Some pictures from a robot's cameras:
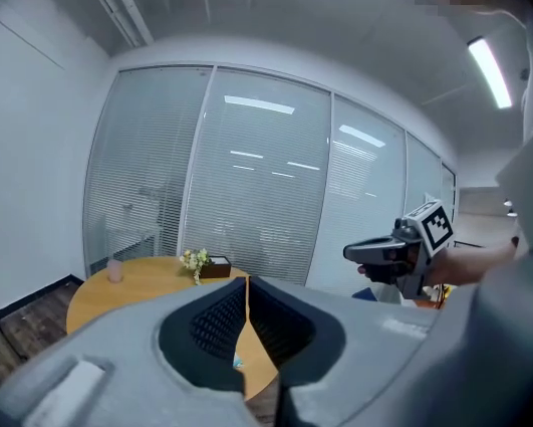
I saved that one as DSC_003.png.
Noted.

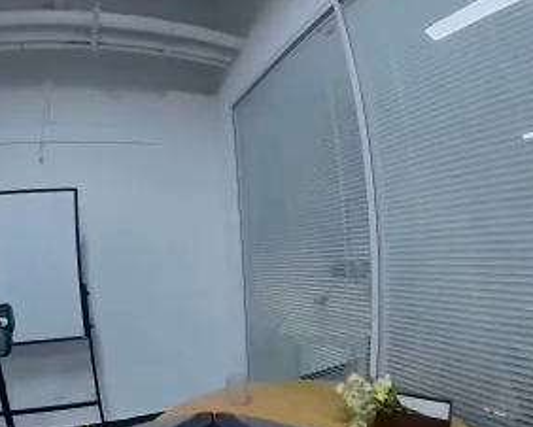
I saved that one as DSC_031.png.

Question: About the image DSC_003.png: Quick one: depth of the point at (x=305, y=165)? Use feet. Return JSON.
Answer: {"value_ft": 4.1}

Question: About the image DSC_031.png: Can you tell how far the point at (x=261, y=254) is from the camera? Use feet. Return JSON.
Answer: {"value_ft": 6.3}

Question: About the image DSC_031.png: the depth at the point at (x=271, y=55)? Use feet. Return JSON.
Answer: {"value_ft": 6.1}

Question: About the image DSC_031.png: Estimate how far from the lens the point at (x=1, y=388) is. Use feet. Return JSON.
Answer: {"value_ft": 2.7}

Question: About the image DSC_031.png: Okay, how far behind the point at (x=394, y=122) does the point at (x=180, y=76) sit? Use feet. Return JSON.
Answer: {"value_ft": 4.6}

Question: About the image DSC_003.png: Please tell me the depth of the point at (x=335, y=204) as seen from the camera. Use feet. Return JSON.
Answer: {"value_ft": 4.4}

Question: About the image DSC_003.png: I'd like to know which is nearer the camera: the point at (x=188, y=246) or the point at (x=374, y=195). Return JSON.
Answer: {"value": "point at (x=188, y=246)"}

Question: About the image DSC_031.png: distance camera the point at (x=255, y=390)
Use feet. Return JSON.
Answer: {"value_ft": 3.2}

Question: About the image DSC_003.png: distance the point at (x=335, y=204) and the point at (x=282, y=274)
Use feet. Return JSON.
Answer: {"value_ft": 2.6}

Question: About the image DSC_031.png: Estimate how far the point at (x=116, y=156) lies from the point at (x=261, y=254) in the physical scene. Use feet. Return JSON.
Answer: {"value_ft": 4.5}

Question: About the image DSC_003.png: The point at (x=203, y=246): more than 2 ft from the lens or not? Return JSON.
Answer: {"value": true}

